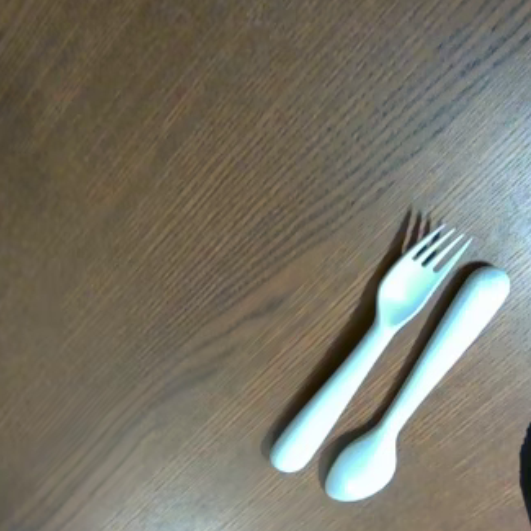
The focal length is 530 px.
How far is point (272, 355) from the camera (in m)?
0.275
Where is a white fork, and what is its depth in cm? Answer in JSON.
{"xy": [412, 280], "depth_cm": 25.4}
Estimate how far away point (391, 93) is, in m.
0.230
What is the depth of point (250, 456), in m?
0.298
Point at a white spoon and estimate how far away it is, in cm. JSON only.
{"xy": [365, 463], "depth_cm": 29.0}
